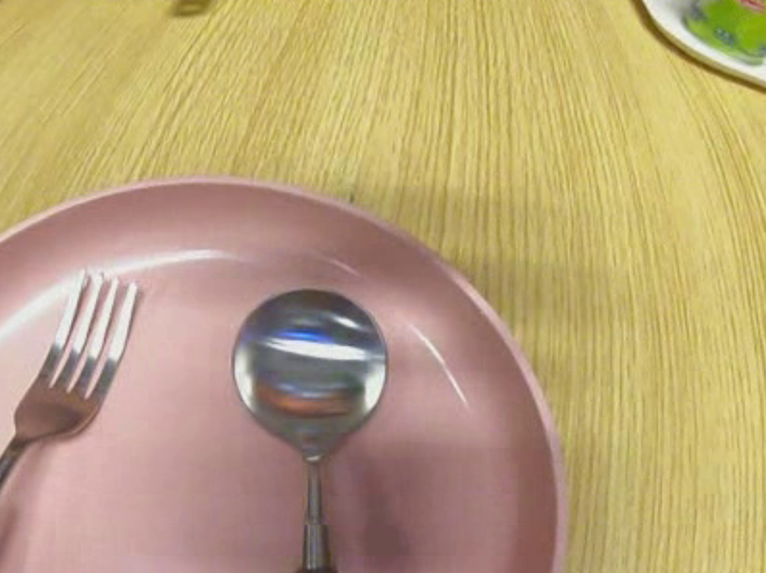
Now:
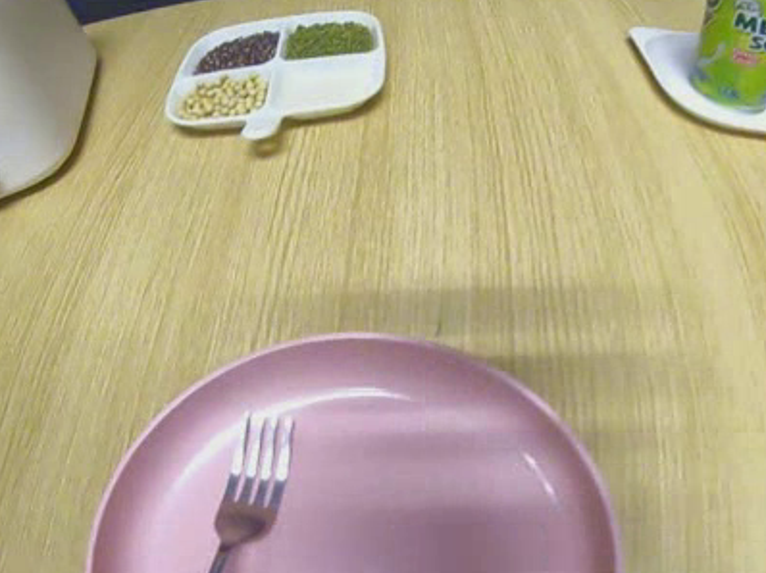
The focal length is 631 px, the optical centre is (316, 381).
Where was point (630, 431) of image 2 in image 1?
[579, 361]
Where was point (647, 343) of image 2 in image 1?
[609, 260]
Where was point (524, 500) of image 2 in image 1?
[438, 425]
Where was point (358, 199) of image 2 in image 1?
[283, 62]
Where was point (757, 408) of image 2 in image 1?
[733, 356]
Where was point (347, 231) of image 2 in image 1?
[261, 91]
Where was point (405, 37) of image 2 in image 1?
out of view
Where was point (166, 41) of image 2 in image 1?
out of view
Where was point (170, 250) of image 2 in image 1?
[50, 97]
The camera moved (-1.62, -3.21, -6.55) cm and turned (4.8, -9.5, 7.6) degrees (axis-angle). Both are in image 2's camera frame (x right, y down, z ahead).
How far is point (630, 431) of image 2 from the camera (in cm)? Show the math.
Same point in image 1: (579, 361)
Lens distortion: too large to triangulate
Estimated depth ≈ 25.0 cm
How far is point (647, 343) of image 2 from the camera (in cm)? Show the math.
Same point in image 1: (609, 260)
Lens distortion: too large to triangulate
Estimated depth ≈ 26.7 cm
